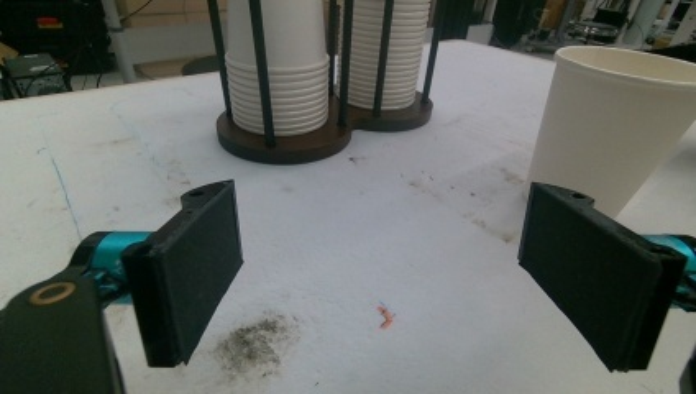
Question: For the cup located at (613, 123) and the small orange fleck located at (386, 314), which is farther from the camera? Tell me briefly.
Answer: The cup is the farther one.

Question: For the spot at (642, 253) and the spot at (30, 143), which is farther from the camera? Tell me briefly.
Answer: The spot at (30, 143) is the farther one.

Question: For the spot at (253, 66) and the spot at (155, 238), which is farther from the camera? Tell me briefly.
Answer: The spot at (253, 66) is the farther one.

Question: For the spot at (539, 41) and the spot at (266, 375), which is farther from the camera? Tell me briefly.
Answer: The spot at (539, 41) is the farther one.

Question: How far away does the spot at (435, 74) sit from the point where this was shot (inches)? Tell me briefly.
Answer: That's 18.8 inches.

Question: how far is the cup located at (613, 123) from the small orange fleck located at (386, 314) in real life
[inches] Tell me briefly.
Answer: Estimated: 5.8 inches.

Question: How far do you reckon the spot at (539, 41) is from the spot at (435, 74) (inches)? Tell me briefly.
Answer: Close to 159.8 inches.

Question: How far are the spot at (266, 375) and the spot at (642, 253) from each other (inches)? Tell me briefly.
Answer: About 4.7 inches apart.

